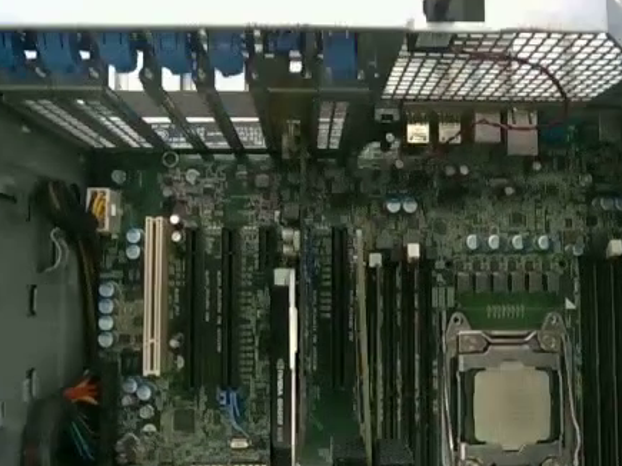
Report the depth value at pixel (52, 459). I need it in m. 0.248 m.
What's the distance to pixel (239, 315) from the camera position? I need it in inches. 12.5 in.
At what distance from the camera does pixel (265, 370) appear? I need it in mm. 314 mm.
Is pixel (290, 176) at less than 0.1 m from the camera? No.
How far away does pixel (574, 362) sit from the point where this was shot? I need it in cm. 31.8 cm.
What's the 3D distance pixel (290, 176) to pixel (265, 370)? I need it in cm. 11.0 cm.
